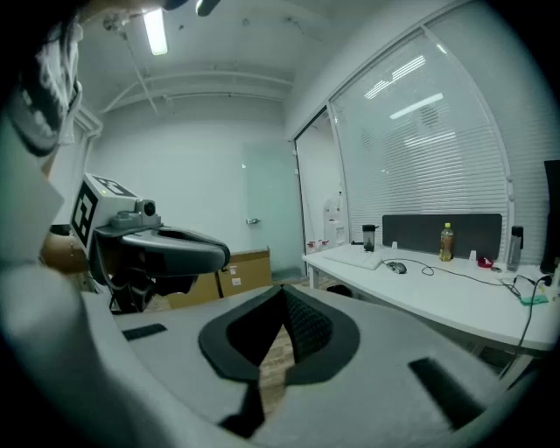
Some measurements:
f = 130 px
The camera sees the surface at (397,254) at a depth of 69.8 cm.
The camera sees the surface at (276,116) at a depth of 214.7 cm.
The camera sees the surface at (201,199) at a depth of 182.2 cm.
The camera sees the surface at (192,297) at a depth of 136.4 cm.
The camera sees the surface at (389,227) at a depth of 82.7 cm.
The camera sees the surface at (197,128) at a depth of 175.2 cm.
